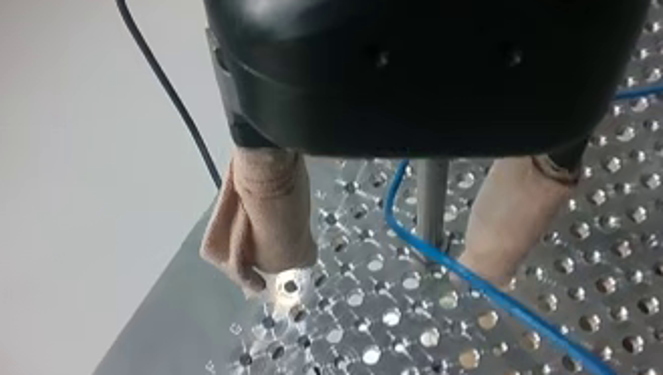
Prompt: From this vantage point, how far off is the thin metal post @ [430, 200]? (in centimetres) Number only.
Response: 24.1

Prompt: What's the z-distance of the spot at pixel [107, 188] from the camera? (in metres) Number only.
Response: 1.148

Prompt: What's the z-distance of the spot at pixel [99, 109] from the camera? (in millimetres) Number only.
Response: 1221

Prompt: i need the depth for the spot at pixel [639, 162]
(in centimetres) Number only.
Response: 30.3

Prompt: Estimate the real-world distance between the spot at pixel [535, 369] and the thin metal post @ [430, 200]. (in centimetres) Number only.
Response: 9.6

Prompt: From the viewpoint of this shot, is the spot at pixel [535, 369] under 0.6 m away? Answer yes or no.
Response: yes

